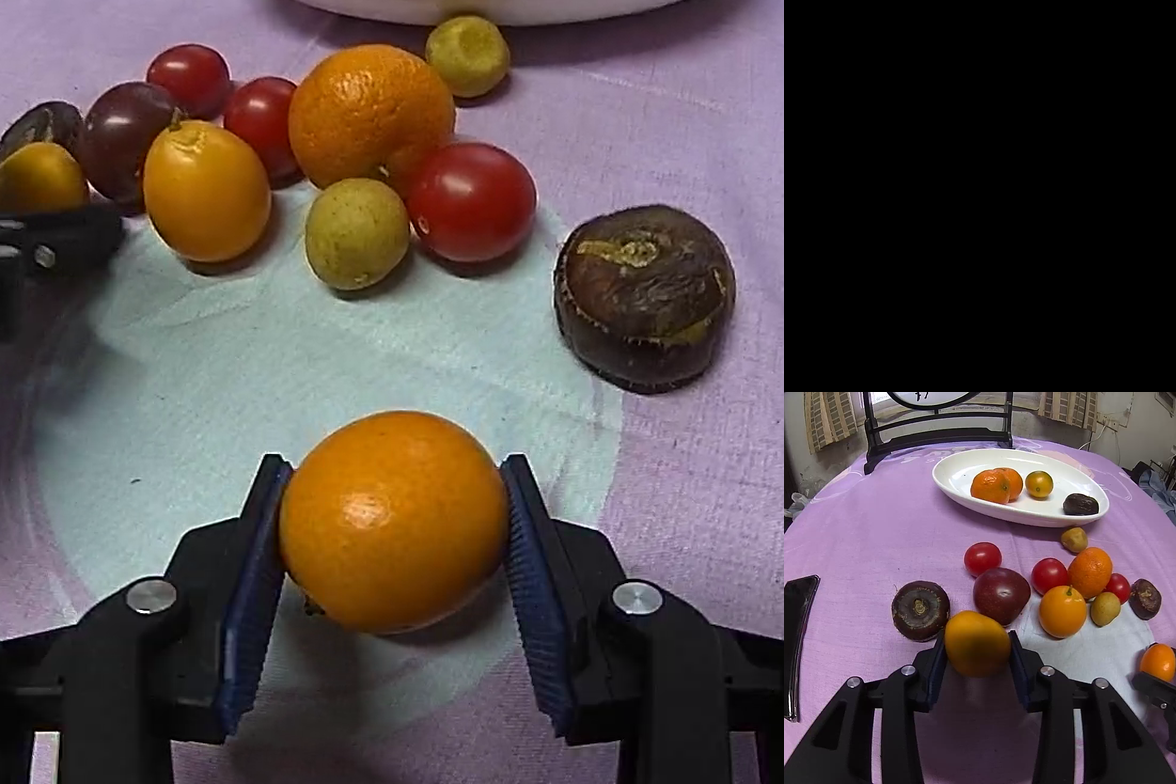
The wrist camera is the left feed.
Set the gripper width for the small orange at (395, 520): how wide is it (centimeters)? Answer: 3.7cm
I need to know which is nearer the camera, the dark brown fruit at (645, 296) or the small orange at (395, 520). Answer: The small orange
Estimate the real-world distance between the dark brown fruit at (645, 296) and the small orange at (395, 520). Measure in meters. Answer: 0.070m
